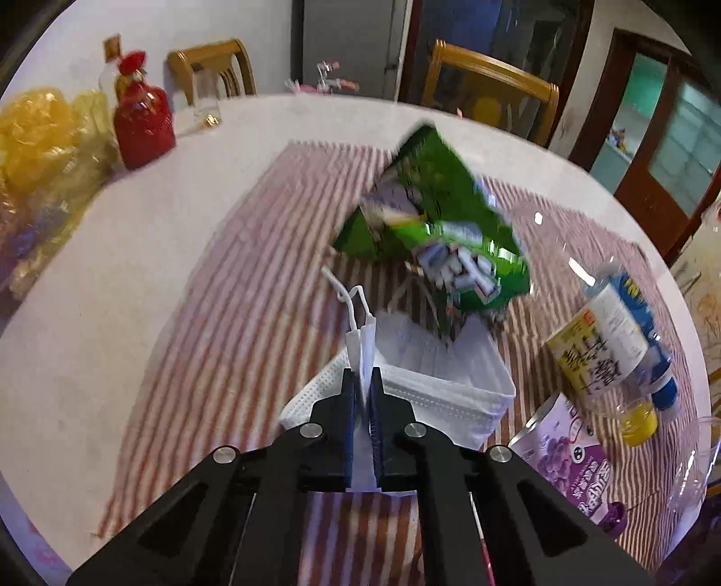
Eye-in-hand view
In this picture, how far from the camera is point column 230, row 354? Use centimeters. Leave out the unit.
14.3

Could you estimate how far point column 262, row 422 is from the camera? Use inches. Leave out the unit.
4.9

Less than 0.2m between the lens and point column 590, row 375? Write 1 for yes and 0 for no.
1

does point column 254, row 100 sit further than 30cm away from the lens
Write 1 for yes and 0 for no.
1

